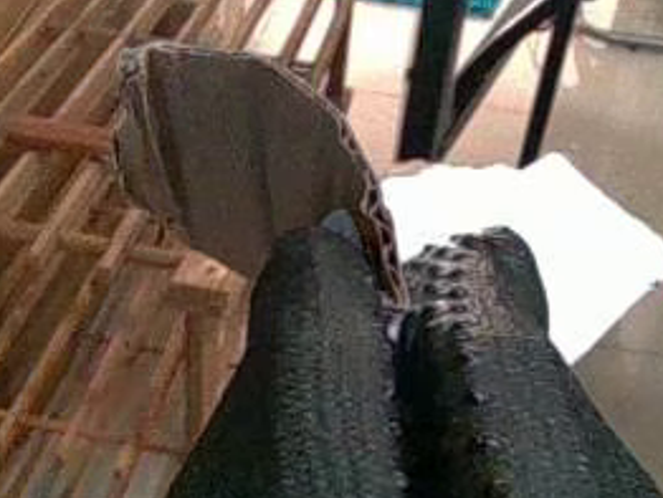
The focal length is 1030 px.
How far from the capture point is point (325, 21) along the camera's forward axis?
5.813 feet

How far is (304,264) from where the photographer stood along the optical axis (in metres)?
0.08

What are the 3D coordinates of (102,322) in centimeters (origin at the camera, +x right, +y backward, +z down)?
(-24.1, -107.0, 7.7)

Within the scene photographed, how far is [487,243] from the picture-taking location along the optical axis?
0.09m

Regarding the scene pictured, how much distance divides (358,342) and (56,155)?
2.157ft

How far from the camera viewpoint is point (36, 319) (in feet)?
2.85

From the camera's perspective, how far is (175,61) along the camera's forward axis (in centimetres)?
13.0

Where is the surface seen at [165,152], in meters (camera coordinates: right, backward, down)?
(-0.022, -0.134, -0.013)

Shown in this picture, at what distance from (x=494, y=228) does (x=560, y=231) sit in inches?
0.59

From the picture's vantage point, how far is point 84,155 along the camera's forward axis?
25.94 inches

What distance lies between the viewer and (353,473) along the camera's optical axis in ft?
0.20

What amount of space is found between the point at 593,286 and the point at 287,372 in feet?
0.18

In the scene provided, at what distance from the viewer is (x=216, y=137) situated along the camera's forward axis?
0.12 metres

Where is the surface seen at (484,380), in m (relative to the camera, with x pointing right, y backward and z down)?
(0.010, -0.070, 0.009)

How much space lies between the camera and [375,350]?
0.07 m
